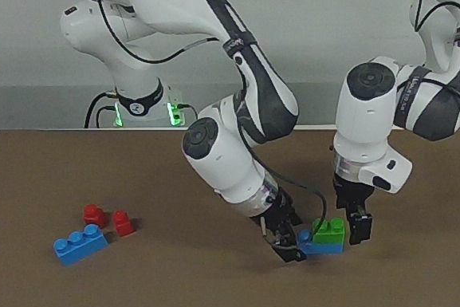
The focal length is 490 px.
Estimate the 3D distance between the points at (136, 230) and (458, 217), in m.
0.705
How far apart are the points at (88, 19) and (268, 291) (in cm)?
70.6
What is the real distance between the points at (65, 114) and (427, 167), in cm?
150.1
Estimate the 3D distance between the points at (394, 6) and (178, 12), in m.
1.123
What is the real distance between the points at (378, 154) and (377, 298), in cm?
32.5
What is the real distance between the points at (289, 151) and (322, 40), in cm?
74.9
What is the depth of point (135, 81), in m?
1.223
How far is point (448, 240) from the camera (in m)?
1.054
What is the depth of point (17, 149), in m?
1.187
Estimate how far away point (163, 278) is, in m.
0.991
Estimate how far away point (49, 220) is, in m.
1.067
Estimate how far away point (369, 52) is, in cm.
181.6
